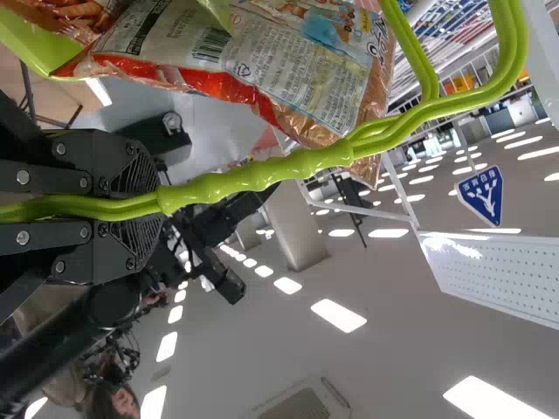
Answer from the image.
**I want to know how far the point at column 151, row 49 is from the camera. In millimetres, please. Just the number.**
236

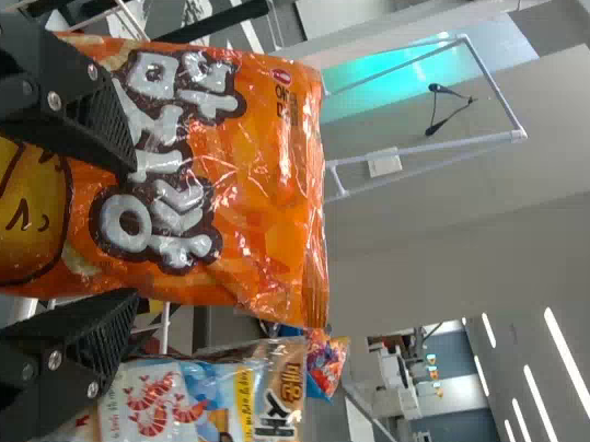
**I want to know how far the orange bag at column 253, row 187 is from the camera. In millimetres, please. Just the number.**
210

